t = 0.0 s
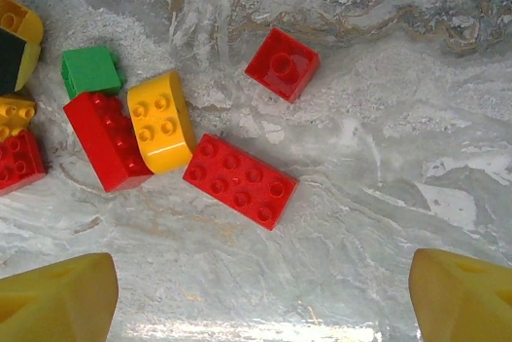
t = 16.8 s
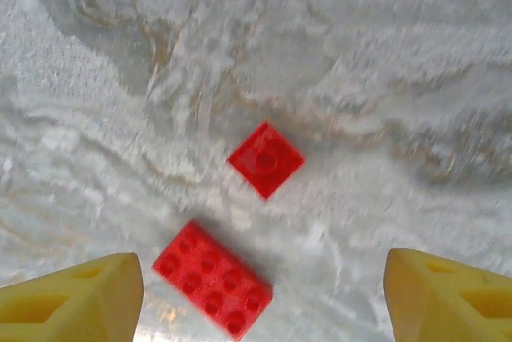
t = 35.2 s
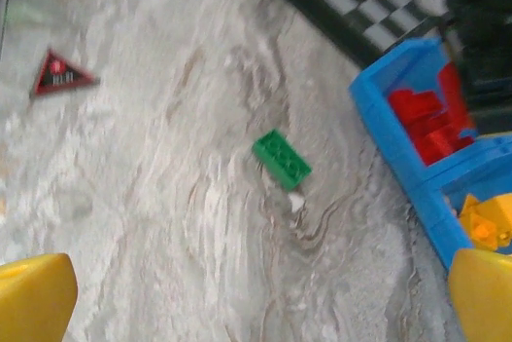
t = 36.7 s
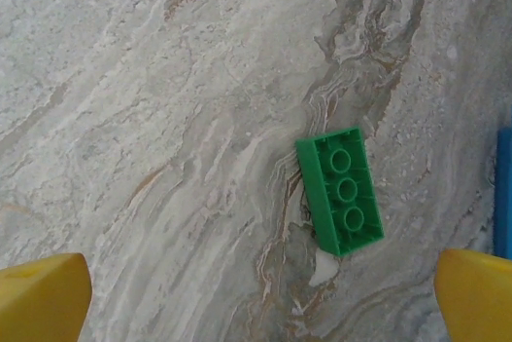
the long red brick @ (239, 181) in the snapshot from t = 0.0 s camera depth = 22.5 centimetres
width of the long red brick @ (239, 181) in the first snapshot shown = 3.3 centimetres
